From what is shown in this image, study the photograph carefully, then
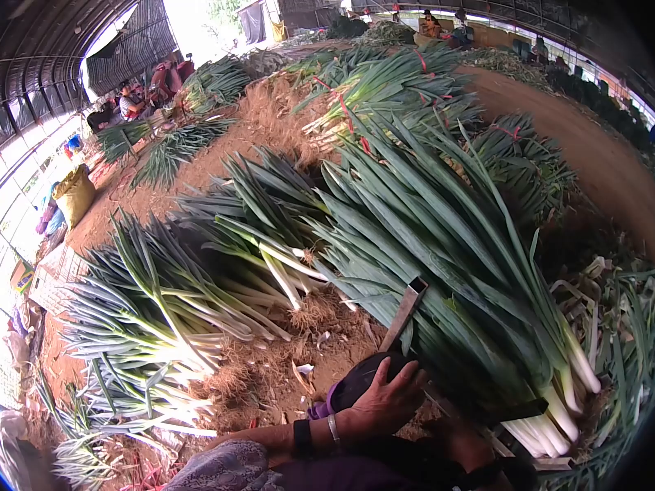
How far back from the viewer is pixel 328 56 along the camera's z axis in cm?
177.8

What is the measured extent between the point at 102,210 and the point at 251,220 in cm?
222.6

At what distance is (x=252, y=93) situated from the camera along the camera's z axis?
2.091m

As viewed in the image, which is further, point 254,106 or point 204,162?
point 254,106

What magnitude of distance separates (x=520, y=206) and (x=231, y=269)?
1223mm

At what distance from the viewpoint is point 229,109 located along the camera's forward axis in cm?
252.3

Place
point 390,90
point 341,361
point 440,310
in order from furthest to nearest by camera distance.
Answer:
point 390,90, point 341,361, point 440,310

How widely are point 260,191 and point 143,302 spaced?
2.075 ft

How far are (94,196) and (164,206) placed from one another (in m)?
1.886

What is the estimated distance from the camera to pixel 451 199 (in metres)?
0.404

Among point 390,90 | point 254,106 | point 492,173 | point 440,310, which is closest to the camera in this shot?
point 440,310

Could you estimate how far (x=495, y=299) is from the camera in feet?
0.962

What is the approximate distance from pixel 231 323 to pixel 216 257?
1.232 feet

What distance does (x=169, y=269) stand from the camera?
746 millimetres

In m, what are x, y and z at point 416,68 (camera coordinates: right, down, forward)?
(0.493, -0.927, 1.029)

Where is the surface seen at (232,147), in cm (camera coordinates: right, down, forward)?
(-76.8, -81.1, 185.4)

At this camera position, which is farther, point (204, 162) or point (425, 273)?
point (204, 162)

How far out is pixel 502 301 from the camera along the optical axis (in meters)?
0.290

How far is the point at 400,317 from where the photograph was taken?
0.464 metres

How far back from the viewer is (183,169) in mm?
1818

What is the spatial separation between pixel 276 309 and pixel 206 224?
1.540 feet

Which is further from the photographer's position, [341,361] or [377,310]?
[341,361]

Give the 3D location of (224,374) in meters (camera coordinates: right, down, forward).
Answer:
(-0.287, 0.371, 0.607)
